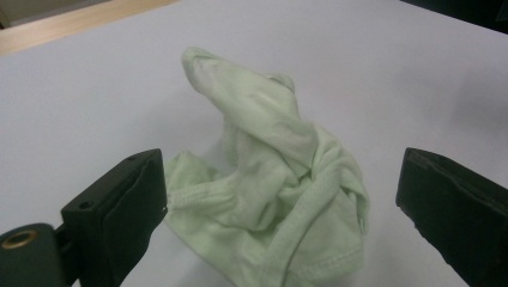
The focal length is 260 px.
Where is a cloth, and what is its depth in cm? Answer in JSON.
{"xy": [282, 179], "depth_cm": 12.8}
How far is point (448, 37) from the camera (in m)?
0.328
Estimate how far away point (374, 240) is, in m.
0.153
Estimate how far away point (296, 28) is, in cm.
31.6
